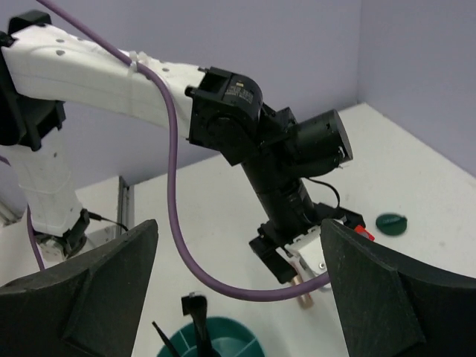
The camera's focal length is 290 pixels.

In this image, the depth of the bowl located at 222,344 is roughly 0.41 meters.
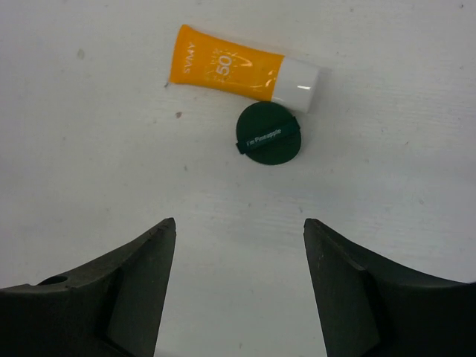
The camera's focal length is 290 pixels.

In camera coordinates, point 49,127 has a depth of 0.29 meters.
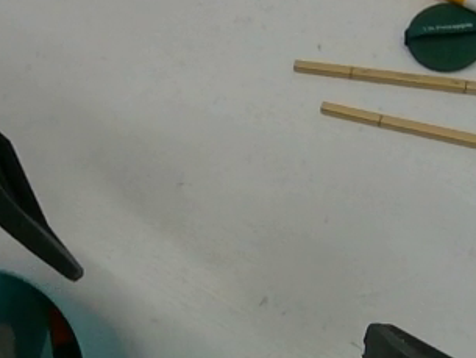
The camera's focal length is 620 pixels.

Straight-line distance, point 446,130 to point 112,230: 0.23 meters.
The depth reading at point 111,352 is 0.34 meters.
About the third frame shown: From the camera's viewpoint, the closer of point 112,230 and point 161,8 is point 112,230.
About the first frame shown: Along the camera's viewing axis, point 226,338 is 0.41 meters out.
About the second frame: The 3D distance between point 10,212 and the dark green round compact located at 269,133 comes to 0.31 meters.
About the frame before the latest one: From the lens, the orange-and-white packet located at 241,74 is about 0.21 meters away.
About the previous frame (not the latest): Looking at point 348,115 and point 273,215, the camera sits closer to point 348,115.
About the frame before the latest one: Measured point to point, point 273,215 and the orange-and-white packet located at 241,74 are 0.12 meters apart.
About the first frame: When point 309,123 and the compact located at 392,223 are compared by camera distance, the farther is the compact located at 392,223.
